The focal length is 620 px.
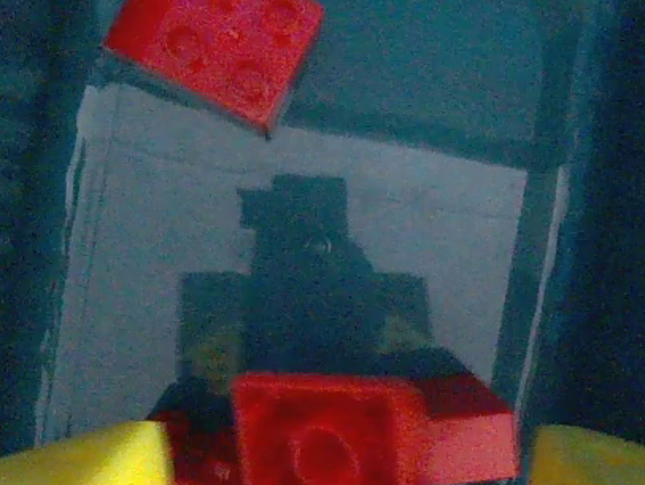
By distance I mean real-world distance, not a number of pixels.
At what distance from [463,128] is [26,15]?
0.358 feet

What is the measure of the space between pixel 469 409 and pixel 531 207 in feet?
0.192

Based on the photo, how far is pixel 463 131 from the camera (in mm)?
166

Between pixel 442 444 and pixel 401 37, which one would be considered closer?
pixel 442 444

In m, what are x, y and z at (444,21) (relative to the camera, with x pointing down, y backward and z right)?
(-0.059, -0.164, 0.033)

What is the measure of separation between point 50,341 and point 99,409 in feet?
0.072

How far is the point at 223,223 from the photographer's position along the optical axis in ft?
0.536

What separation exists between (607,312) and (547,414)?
1.32 inches

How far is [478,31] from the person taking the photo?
0.164 meters

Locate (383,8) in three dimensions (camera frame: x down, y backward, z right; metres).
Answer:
(-0.062, -0.163, 0.016)

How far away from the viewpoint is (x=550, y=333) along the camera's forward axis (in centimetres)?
16.8

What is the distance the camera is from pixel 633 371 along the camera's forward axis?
141 mm

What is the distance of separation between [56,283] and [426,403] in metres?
0.098

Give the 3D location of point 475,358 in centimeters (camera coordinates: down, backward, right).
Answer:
(3.2, -17.0, 4.2)

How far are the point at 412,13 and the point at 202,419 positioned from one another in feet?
0.399

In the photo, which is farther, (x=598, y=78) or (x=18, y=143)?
(x=598, y=78)

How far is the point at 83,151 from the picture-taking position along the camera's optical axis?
0.159 meters

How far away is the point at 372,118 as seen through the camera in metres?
0.164

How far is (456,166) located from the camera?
168mm

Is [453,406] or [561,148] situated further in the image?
[561,148]

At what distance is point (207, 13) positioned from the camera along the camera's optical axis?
0.471ft
